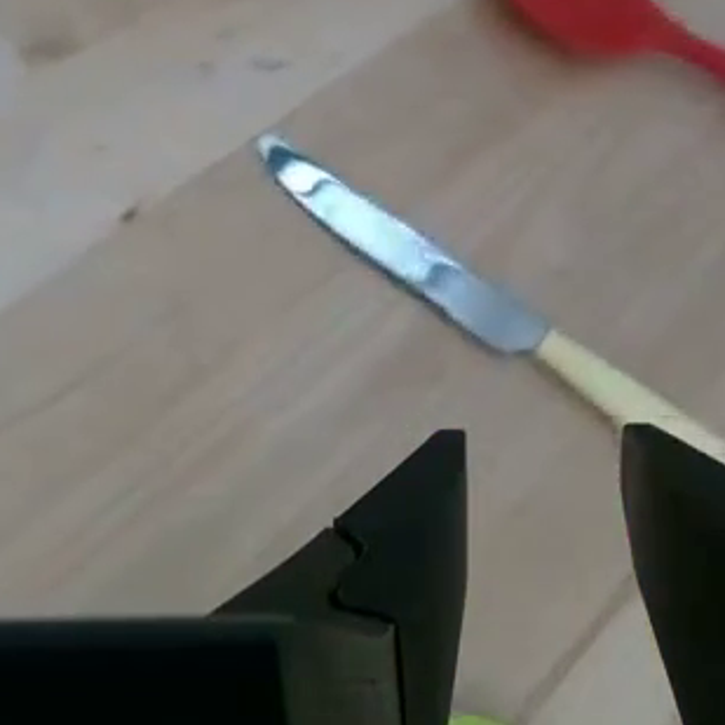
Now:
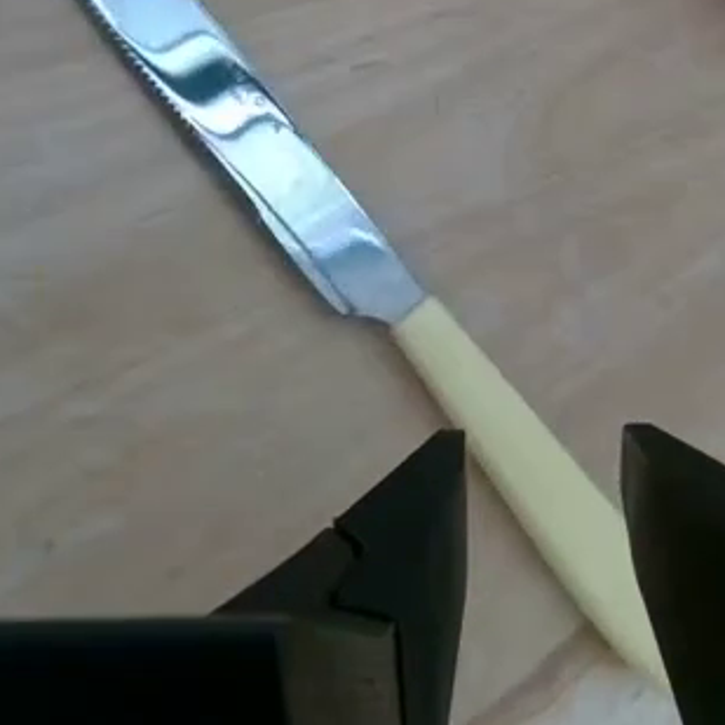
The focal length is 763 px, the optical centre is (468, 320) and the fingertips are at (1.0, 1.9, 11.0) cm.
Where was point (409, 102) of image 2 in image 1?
[506, 220]
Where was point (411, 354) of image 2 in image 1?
[549, 363]
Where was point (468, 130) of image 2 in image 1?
[542, 223]
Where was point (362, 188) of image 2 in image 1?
[495, 277]
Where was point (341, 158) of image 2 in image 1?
[481, 266]
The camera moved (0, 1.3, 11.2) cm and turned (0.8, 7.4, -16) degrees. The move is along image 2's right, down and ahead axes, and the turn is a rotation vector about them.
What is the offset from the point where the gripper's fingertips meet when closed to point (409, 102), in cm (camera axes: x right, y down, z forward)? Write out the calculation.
Match in image 1: (506, 220)
Lens distortion: small
Without the rotation = (506, 220) rotated by (-0.8, -7.4, 16) degrees = (433, 231)
Disparity in y = 231 - 102 = 129 px
Pixels from centre = 231 - 320 = -89 px
Depth = (focal length * move down - pixels from centre * move ahead) / disparity = (763 * 1.3 - (-89) * 11.2) / 129 = (991.9 - (-996.8)) / 129 = 1988.7 / 129 = 15.4 cm
Right of the camera = (x - centre x) * depth / focal length = (409 - 468) * 15.4 / 763 = -1.2 cm
Down from the camera = (y - centre y) * depth / focal length = (102 - 320) * 15.4 / 763 = -4.4 cm
From the fingertips = (right, down, depth) - fingertips = (-1.2, -4.4, 15.4) - (1.0, 1.9, 11.0) = (-2.2, -6.3, 4.4) cm
Between the fingers? no
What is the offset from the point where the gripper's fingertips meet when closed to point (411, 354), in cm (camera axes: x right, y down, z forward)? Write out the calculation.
Match in image 1: (549, 363)
Lens distortion: small, but the point shifts too little to triangulate reliably
Depth: about 14.6 cm
Right of the camera = (x - centre x) * depth / focal length = (411 - 468) * 14.6 / 763 = -1.1 cm
Down from the camera = (y - centre y) * depth / focal length = (354 - 320) * 14.6 / 763 = 0.7 cm
From the fingertips = (right, down, depth) - fingertips = (-1.1, 0.7, 14.6) - (1.0, 1.9, 11.0) = (-2.1, -1.2, 3.6) cm
Between the fingers? no
